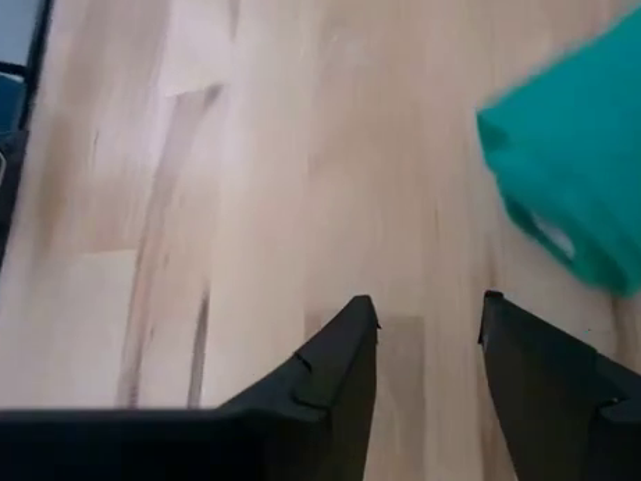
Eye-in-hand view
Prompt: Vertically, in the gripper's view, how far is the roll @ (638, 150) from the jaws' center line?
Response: 42mm up

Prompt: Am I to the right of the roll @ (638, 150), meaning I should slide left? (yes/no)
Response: No

